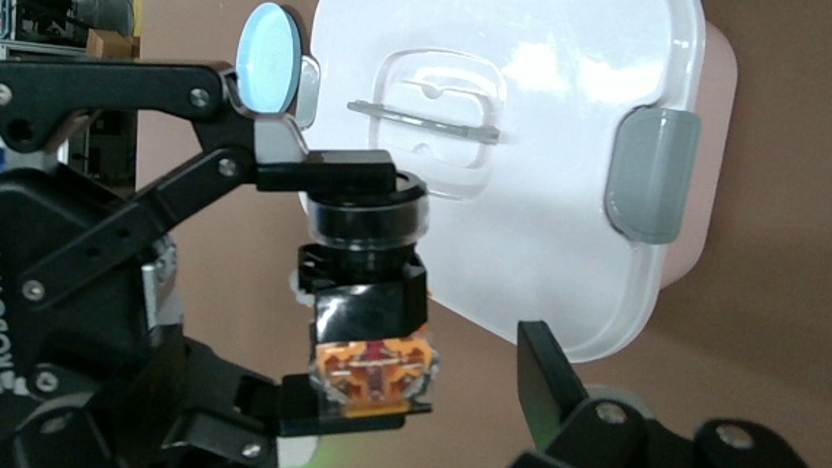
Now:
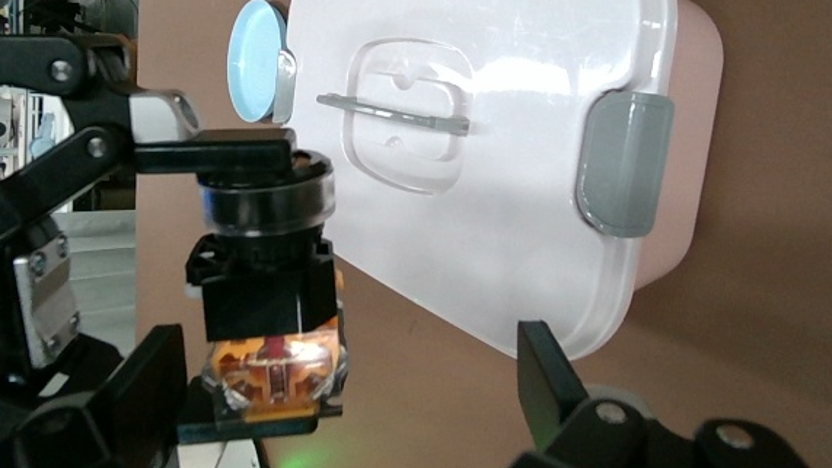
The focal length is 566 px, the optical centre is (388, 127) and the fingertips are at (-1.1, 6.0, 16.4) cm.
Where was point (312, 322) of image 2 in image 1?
[407, 328]
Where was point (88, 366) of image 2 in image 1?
[191, 365]
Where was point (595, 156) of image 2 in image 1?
[625, 168]
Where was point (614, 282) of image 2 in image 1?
[640, 285]
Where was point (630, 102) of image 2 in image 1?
[660, 118]
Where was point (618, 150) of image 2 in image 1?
[648, 163]
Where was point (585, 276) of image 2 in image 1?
[612, 280]
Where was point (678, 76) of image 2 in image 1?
[702, 93]
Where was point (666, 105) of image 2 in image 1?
[694, 121]
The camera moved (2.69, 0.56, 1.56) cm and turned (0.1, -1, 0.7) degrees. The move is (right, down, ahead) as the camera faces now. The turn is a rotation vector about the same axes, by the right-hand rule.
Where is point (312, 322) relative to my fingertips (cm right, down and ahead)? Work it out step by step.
Match in image 1: (407, 328)
Lens distortion: small
With the camera's turn undone = (407, 328) rotated by (-0.1, 1, -0.7) degrees = (419, 329)
Parallax in x = 419 − 312 = 107 px
Pixels from centre = 419 − 388 = 31 px
Depth = (focal length × move right − pixels from centre × move ahead) / parallax = (566 × 2.69 − 31 × 1.56) / 107 = (1522.54 − 48.36) / 107 = 1474.18 / 107 = 13.8 cm
Right of the camera = (x − centre x) × depth / focal length = (312 − 388) × 13.8 / 566 = -1.9 cm
Down from the camera = (y − centre y) × depth / focal length = (322 − 127) × 13.8 / 566 = 4.8 cm
From the fingertips = (right, down, depth) − fingertips = (-1.9, 4.8, 13.8) − (-1.1, 6.0, 16.4) = (-0.8, -1.2, -2.6) cm
Is that point where the fingertips would close? maybe
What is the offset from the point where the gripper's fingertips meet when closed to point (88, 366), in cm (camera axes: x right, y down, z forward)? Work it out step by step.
Match in image 1: (191, 365)
Lens distortion: small
With the camera's turn undone = (191, 365) rotated by (-0.1, 1, -0.7) degrees = (205, 367)
Parallax in x = 205 − 88 = 117 px
Pixels from centre = 205 − 388 = -183 px
Depth = (focal length × move right − pixels from centre × move ahead) / parallax = (566 × 2.69 − (-183) × 1.56) / 117 = (1522.54 − (-285.48)) / 117 = 1808.02 / 117 = 15.5 cm
Right of the camera ≈ -8.4 cm
Down from the camera ≈ 6.6 cm
From the fingertips = (right, down, depth) − fingertips = (-8.4, 6.6, 15.5) − (-1.1, 6.0, 16.4) = (-7.3, 0.6, -0.9) cm
Is that point where the fingertips would close? no
